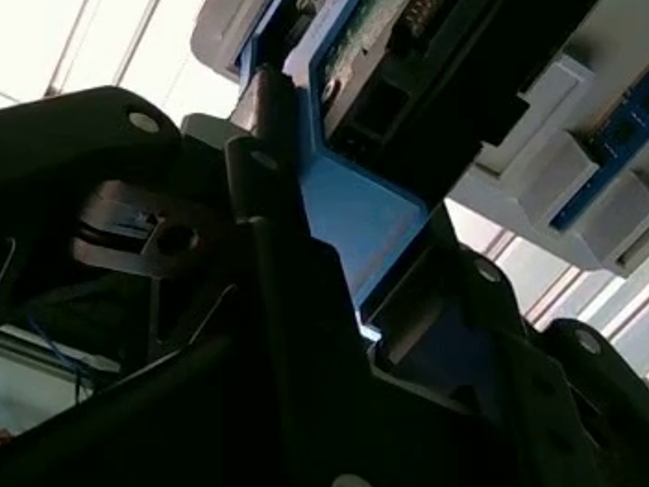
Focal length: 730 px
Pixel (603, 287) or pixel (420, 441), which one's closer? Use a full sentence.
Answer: In the depth comparison of pixel (420, 441) and pixel (603, 287), the closer one is pixel (420, 441).
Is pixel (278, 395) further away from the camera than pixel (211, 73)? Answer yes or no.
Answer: no
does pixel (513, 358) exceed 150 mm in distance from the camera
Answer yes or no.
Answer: no
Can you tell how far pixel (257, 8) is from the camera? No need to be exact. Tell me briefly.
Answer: In camera coordinates, pixel (257, 8) has a depth of 251 mm.
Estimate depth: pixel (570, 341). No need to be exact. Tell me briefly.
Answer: Looking through the camera, pixel (570, 341) is about 122 mm away.
